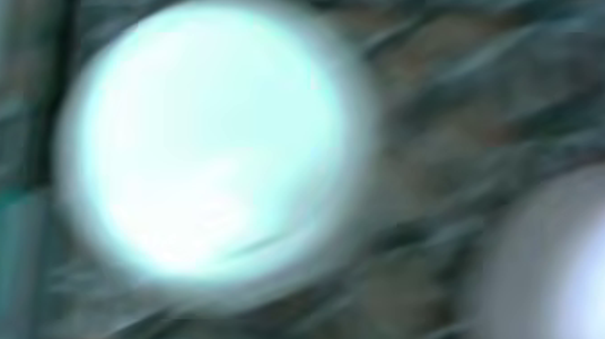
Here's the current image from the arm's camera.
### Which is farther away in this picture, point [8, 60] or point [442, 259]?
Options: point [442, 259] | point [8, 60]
point [442, 259]

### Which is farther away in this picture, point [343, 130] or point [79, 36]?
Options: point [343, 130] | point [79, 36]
point [79, 36]

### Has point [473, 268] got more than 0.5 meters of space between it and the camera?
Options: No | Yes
No

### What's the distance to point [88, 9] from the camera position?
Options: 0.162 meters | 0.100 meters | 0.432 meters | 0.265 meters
0.265 meters

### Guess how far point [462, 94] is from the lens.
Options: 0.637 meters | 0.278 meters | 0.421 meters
0.278 meters

